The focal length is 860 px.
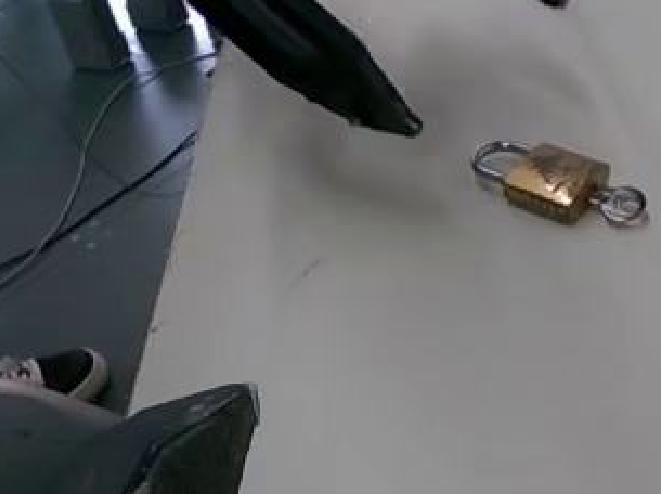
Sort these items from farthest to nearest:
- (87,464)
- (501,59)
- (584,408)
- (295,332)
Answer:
(501,59), (295,332), (584,408), (87,464)

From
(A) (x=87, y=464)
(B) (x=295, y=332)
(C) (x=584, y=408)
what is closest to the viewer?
(A) (x=87, y=464)

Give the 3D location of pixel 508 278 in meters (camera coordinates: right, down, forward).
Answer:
(0.048, 0.008, 0.226)

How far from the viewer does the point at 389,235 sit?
0.820 feet

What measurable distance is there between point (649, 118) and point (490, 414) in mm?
124

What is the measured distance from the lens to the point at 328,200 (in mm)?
267

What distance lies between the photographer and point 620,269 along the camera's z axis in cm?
22.0

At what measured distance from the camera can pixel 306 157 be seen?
0.285 metres

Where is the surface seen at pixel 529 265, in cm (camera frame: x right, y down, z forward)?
(5.4, 0.5, 22.8)

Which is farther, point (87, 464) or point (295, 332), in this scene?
point (295, 332)

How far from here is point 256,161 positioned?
0.289m

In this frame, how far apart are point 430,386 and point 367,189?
0.082 metres

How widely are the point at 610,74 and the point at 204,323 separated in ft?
0.516

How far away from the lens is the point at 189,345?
235 mm

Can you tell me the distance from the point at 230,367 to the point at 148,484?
0.497ft

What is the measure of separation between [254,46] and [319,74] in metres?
0.020

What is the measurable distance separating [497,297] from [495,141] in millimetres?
69

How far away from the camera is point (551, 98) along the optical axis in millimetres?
282

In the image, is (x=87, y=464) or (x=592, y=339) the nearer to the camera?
(x=87, y=464)

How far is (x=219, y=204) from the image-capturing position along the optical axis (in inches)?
10.89

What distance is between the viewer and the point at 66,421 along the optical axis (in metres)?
0.366

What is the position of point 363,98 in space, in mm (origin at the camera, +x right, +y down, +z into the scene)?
(9, -39, 236)
